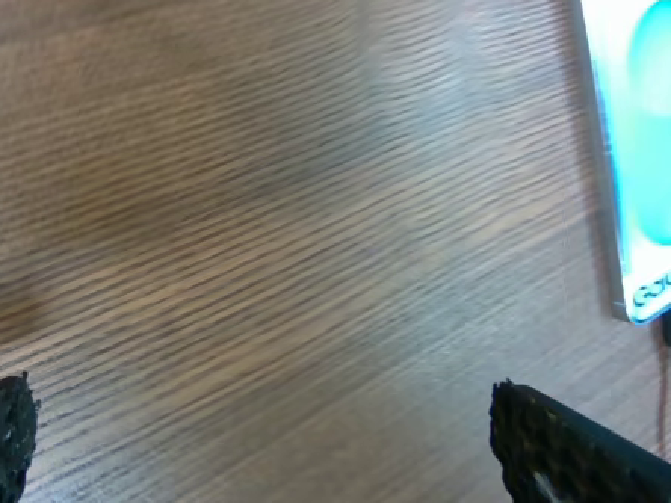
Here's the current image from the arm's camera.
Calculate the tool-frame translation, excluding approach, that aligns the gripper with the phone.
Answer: Right: 13.1 cm, up: 7.0 cm.
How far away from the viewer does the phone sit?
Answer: 17.0 cm.
